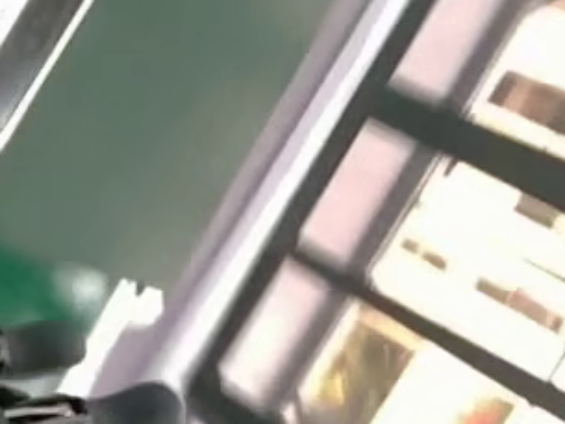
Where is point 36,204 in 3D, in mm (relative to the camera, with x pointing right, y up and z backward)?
(-167, 5, -522)

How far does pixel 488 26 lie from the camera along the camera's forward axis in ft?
9.009

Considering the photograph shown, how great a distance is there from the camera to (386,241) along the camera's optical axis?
2770mm

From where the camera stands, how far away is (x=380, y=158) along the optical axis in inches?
110.63

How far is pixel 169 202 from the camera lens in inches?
26.70

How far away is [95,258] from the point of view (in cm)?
61.7

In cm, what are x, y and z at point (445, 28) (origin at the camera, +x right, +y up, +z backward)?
(51.7, 60.2, -277.4)

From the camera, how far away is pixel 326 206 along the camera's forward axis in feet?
9.278

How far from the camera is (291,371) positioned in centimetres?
276.2

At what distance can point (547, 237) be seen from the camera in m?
2.644

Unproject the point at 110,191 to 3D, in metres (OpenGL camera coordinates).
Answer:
(-0.131, 0.015, -0.590)

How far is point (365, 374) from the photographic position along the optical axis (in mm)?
2711
